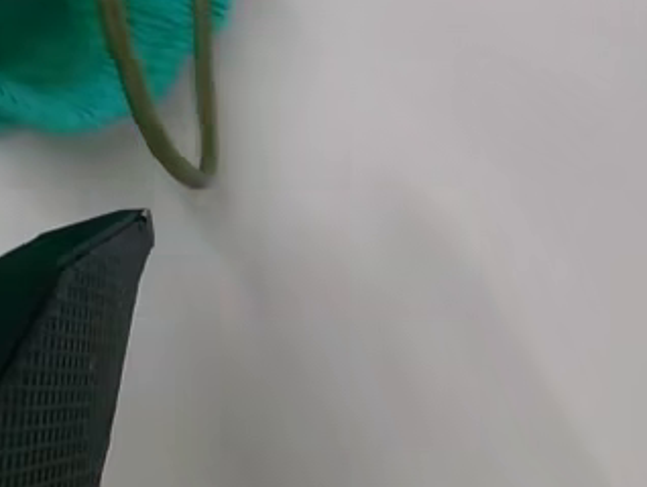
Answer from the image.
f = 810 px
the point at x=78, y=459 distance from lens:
7.7 centimetres
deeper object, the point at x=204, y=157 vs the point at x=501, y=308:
The point at x=501, y=308
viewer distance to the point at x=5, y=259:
8.0 centimetres
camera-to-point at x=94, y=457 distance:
8.1 centimetres
